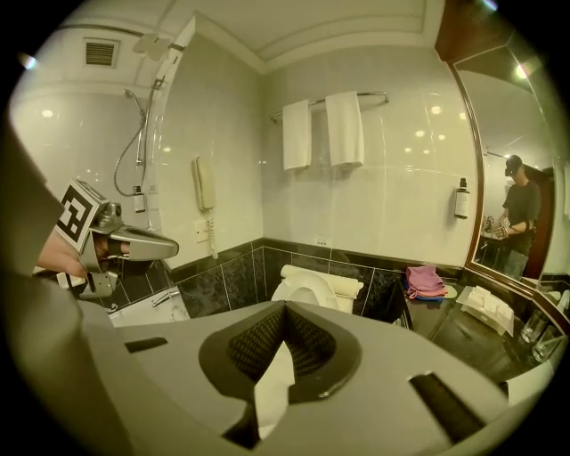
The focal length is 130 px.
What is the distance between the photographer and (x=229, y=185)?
633 millimetres

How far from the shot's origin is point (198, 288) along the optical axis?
0.536 meters

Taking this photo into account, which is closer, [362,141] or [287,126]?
[362,141]

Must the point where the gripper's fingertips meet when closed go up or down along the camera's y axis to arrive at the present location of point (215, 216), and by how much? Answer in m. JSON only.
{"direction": "up", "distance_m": 0.129}

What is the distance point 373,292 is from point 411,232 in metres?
0.358

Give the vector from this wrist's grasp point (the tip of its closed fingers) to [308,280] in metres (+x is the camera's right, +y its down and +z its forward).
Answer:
(0.107, 0.160, 0.463)

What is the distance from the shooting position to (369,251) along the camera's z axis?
585 millimetres

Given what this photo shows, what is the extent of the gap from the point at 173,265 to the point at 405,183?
3.359 ft

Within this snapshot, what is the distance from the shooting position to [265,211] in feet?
2.806

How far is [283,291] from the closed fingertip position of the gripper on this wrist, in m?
0.569

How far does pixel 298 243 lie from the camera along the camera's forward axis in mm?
778

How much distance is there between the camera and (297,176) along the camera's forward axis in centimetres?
69.5

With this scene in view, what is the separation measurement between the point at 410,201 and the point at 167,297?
62.01 inches

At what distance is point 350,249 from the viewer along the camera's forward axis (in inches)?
24.91

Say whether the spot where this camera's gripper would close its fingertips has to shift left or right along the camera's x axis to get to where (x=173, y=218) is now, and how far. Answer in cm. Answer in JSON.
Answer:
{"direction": "left", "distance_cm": 42.6}

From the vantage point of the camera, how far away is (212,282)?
23.79 inches

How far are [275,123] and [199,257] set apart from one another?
2.817 ft

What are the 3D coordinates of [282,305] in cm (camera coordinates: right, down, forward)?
(-0.3, 5.8, 9.9)

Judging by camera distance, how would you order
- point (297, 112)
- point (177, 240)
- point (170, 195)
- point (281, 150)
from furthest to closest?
point (281, 150) > point (297, 112) > point (177, 240) > point (170, 195)

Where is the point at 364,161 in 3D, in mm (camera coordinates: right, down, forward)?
(355, -321, 514)

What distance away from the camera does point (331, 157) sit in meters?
0.515

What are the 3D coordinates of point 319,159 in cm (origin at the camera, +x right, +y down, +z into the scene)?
(16.8, -36.7, 61.7)

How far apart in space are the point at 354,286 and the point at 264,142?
3.171 feet

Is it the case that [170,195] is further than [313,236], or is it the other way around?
[313,236]

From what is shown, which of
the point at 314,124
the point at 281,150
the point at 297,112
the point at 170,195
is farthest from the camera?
the point at 281,150

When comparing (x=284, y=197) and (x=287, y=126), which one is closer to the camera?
(x=287, y=126)

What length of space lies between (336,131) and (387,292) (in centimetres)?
80.8
